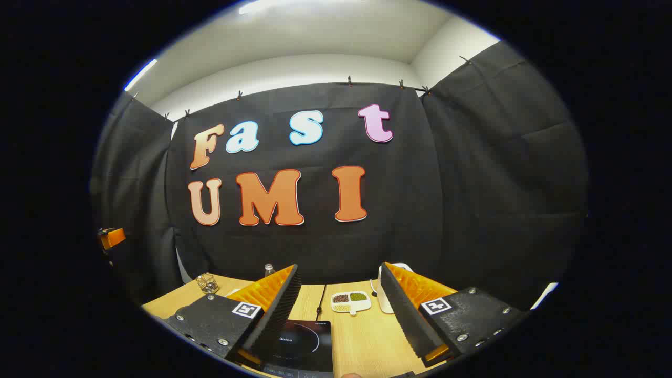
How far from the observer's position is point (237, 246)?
2.598ft

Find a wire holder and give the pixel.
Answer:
(208, 283)

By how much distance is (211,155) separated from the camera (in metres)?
0.81

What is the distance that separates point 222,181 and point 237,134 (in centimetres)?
33.6

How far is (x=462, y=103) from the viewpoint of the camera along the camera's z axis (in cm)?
63.0

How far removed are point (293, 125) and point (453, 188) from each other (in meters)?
1.00

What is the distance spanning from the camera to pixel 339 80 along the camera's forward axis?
0.96 meters

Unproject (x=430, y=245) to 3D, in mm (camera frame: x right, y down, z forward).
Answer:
(559, 356, 838)

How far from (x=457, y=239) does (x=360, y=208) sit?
1.999ft

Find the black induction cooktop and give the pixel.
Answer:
[302, 344]

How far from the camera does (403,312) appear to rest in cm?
7.4

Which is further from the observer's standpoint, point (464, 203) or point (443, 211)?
point (443, 211)

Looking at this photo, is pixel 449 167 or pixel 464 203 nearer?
pixel 464 203

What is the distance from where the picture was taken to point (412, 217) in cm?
84.6

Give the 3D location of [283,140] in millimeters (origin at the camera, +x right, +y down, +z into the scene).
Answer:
(-289, -324, 847)

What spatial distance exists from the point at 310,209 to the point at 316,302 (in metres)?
0.51

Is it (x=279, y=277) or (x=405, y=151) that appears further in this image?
(x=405, y=151)

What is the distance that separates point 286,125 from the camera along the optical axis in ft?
2.82

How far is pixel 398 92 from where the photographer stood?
92.5 centimetres
